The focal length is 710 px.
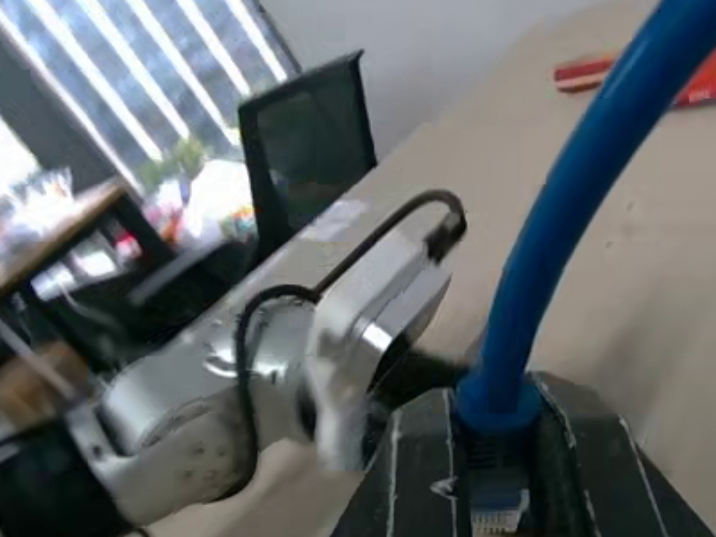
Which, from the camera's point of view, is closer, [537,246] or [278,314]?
[537,246]

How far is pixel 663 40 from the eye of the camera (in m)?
0.060

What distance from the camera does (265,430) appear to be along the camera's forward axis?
11.68 inches

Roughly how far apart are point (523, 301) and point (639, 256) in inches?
11.65

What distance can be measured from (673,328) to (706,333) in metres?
0.016

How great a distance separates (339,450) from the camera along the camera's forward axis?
261mm

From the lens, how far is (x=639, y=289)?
12.67 inches

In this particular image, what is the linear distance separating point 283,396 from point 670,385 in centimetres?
15.3

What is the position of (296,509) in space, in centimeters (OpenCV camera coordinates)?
(-3.0, 11.9, 34.2)

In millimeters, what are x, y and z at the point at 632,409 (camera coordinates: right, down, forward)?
(107, 55, 263)

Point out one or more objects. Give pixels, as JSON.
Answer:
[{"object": "cable", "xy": [554, 226]}]

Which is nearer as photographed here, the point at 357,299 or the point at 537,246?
the point at 537,246

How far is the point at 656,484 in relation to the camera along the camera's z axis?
6.6 cm

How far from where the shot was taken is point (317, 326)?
24.0 centimetres

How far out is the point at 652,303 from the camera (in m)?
0.308

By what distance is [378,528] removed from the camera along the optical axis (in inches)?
2.50

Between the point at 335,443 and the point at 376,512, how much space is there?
7.81 inches

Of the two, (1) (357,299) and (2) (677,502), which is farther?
(1) (357,299)
